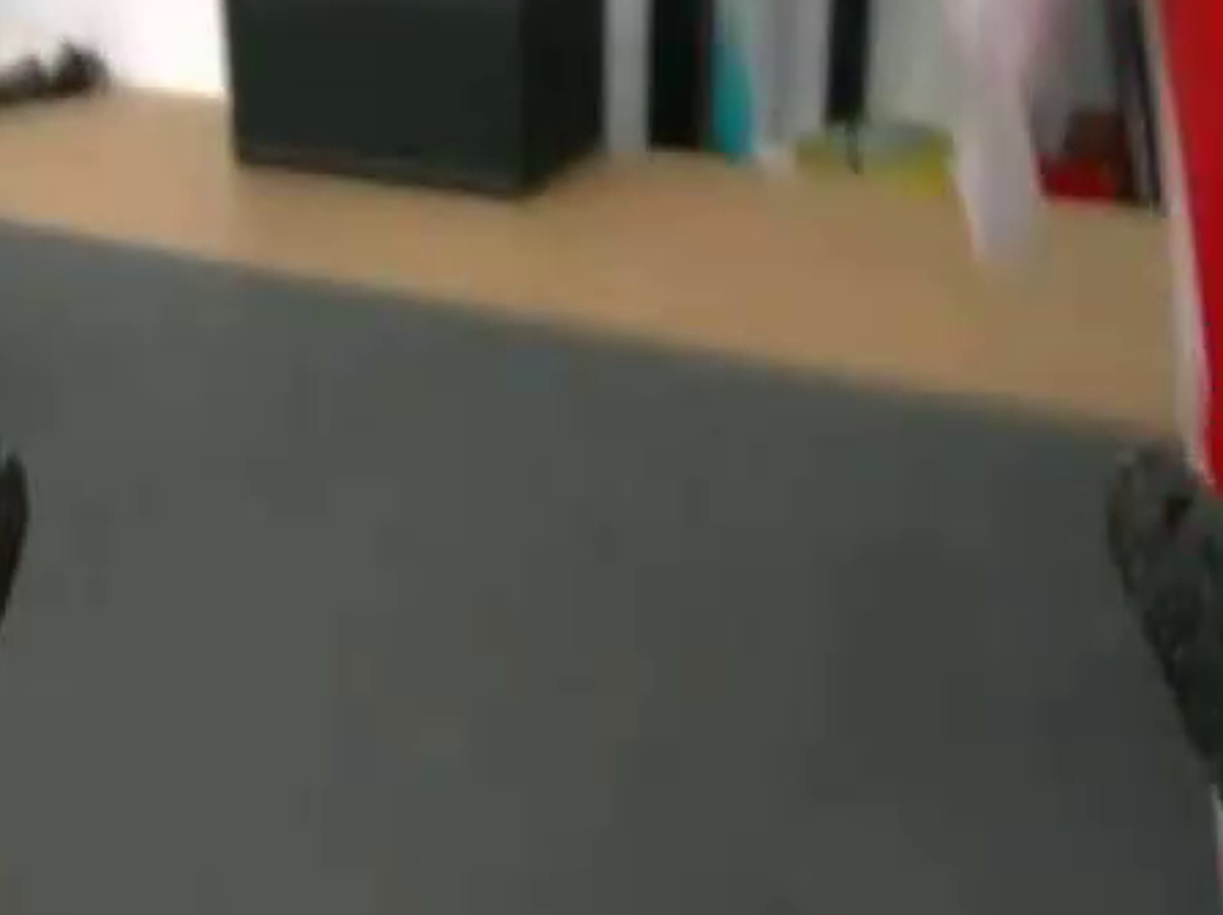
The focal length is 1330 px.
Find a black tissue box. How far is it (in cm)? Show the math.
Position in the image: (396, 69)
Edges: (227, 55), (603, 66)
Size in the image = √((603 − 227)² + (66 − 55)²) = 376 px
Real size ≈ 22.7 cm
Distance = focal length × real size ÷ size in the image = 1330 × 22.7 ÷ 376 = 80.3 cm
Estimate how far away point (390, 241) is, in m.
0.69
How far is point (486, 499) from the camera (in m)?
0.47
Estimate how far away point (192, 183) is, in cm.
77.7
